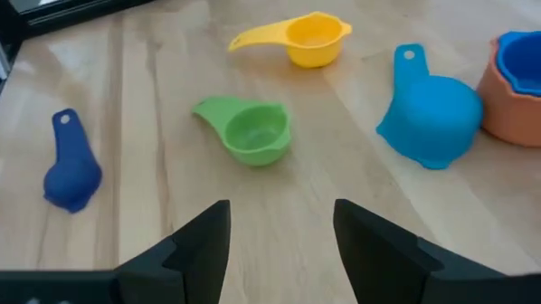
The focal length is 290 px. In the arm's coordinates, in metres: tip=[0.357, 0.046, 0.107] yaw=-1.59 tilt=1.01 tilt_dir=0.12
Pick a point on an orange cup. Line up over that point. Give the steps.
Orange cup: pixel (510, 123)
Going straight down, the gripper lands at: (306, 289)
Error right in the image ≈ 0.168 m
Error up in the image ≈ 0.107 m
Image right, in the arm's axes = (cos(yaw), sin(yaw)) = (cos(-1.59), sin(-1.59)) = (-0.019, -1.000)
Image up, in the arm's axes = (-sin(yaw), cos(yaw)) = (1.000, -0.019)
Move = error right * image right + error up * image up = 0.168 * (-0.019, -1.000) + 0.107 * (1.000, -0.019) = (0.104, -0.170) m
New position = tip + move = (0.357, 0.046) + (0.104, -0.170) = (0.461, -0.124) m
Length of the move = sqrt(0.104^2 + (-0.170)^2) = 0.199 m
Lined up already (within 0.02 m)? 0.199 >= 0.02, so no
